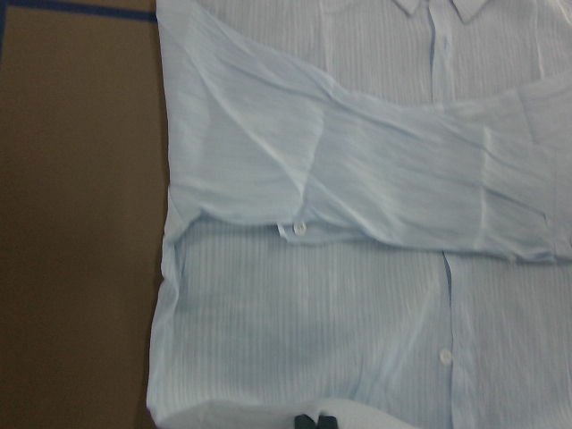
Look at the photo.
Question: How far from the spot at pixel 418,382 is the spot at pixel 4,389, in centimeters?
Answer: 32.8 centimetres.

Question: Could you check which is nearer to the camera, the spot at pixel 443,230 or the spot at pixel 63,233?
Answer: The spot at pixel 63,233.

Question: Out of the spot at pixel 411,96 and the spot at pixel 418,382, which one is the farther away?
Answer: The spot at pixel 411,96.

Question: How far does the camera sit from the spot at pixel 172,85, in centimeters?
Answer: 37.3 centimetres.

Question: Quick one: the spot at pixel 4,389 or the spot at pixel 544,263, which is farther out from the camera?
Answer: The spot at pixel 544,263.

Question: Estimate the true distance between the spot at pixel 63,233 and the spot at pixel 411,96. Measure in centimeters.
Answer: 34.6 centimetres.

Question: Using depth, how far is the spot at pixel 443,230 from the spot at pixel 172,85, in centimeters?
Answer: 28.5 centimetres.

